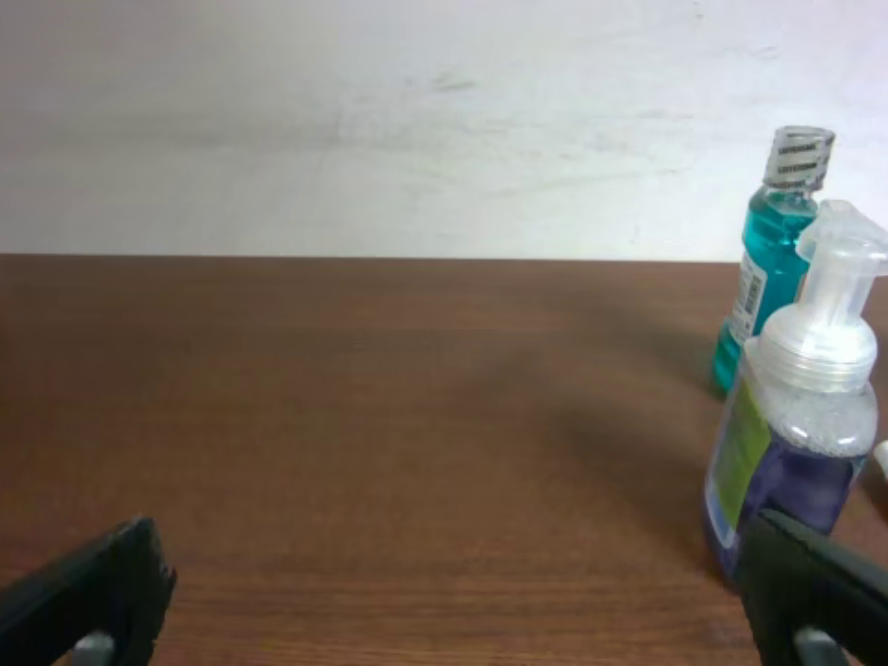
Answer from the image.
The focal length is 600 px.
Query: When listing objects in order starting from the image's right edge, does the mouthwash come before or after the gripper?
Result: before
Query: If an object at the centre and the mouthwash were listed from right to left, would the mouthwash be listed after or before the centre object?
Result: before
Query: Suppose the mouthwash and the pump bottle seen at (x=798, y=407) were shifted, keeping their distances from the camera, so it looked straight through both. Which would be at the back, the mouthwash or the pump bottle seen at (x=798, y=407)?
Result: the mouthwash
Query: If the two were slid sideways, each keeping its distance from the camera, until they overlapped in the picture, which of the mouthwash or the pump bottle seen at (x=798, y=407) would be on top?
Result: the pump bottle
